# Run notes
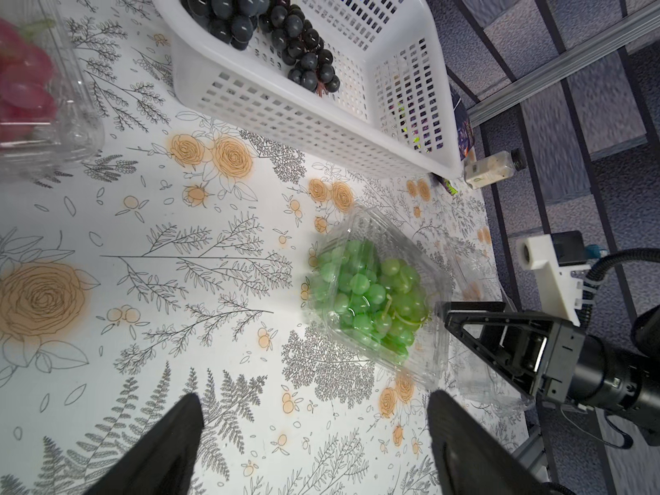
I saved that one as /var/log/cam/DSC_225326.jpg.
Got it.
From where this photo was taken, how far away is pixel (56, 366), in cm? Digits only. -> 15.4
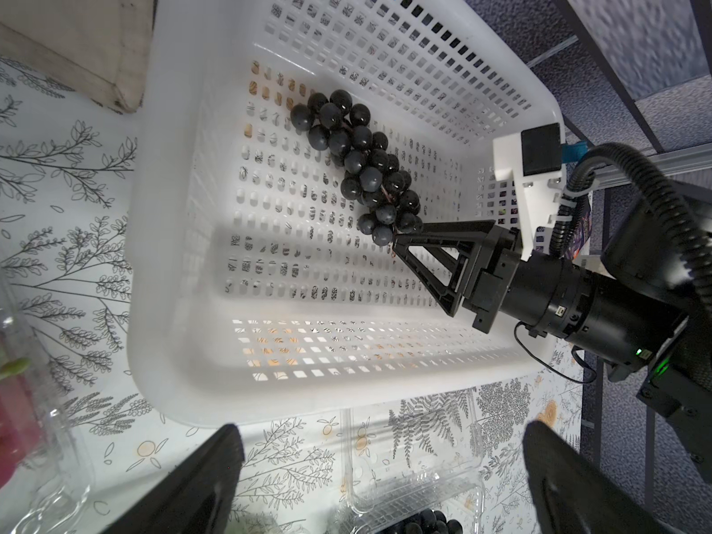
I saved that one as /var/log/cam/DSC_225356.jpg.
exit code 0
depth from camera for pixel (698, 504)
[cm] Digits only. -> 48.8
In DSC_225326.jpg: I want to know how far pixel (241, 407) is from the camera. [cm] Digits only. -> 22.2
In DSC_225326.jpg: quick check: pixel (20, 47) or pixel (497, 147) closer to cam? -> pixel (20, 47)
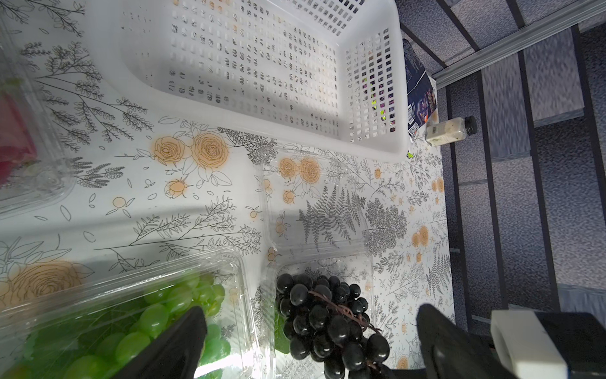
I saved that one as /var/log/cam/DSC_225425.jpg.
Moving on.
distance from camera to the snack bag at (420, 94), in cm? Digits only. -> 48.4
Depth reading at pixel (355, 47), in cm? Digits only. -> 38.3
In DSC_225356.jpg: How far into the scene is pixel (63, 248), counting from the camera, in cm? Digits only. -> 19.2
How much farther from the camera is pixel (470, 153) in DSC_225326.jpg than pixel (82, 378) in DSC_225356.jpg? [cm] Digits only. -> 51.4
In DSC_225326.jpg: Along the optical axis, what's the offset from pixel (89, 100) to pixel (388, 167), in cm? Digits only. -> 15.4
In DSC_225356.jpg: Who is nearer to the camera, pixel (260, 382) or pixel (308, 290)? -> pixel (260, 382)
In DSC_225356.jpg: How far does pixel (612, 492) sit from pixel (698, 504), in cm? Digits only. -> 78.2
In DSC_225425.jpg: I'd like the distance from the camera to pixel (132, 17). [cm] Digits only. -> 22.6
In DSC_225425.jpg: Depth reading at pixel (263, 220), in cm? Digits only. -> 29.1
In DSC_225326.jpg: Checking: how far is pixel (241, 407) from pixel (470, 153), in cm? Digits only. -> 71.5
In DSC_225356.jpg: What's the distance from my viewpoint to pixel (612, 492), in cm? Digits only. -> 6.1
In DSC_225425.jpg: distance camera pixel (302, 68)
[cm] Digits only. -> 34.5
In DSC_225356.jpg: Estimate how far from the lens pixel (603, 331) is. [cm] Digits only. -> 20.0
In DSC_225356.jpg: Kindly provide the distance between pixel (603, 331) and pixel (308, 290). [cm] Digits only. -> 22.8
